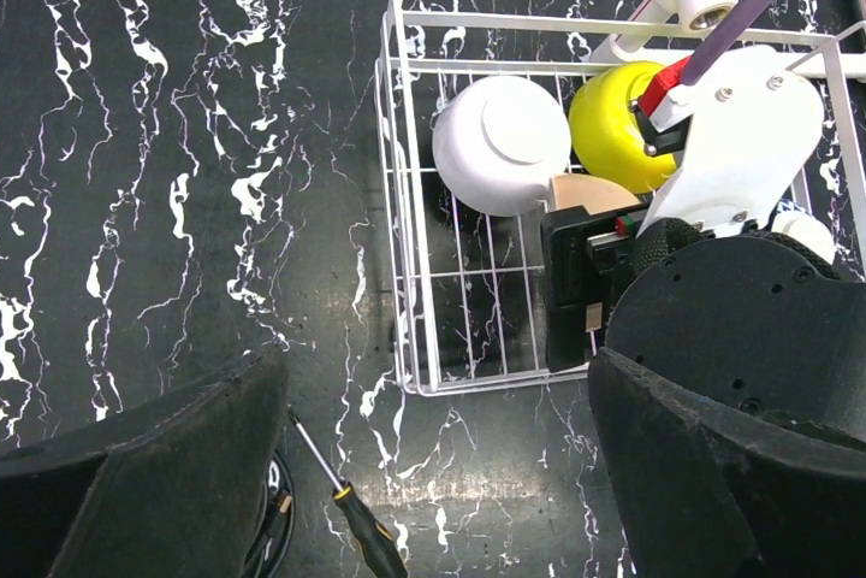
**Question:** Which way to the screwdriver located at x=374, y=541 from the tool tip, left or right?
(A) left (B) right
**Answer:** (A)

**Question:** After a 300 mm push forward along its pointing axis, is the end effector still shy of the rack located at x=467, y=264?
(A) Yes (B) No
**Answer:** (B)

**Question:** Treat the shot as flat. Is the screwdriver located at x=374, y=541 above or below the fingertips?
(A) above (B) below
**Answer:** (B)

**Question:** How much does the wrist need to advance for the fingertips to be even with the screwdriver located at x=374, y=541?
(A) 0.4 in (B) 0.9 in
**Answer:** (B)

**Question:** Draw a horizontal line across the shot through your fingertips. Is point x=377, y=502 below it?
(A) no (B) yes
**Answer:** (B)

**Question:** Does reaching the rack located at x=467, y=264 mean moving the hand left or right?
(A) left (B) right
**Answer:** (B)

